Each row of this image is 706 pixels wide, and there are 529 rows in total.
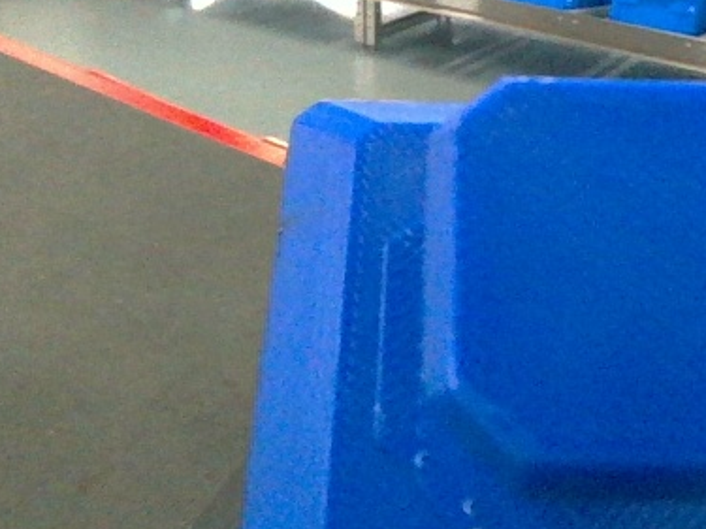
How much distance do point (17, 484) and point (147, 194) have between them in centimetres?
28.6

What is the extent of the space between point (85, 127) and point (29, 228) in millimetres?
182

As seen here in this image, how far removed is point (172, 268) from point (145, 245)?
1.47 inches

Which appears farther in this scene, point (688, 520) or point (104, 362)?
point (104, 362)

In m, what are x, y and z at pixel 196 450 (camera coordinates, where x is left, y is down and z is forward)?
(0.074, 0.090, 0.384)

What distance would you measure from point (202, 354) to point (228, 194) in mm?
195

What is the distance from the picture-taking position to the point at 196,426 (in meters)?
0.398

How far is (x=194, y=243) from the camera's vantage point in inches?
21.58

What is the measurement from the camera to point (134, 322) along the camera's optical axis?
0.471 m

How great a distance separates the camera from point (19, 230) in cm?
56.8

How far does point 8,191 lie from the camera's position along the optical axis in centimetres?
62.0

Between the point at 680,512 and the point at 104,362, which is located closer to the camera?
the point at 680,512

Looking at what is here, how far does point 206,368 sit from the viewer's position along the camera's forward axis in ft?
1.426

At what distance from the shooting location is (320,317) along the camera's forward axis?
71mm

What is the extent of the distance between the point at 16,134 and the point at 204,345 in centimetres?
37.3

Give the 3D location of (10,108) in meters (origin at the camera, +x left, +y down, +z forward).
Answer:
(0.322, -0.150, 0.764)

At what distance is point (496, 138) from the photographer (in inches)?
2.48

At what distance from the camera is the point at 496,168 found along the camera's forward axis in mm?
62

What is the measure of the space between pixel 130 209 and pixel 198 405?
0.232m

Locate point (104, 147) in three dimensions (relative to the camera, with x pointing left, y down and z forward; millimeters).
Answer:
(212, -102, 687)
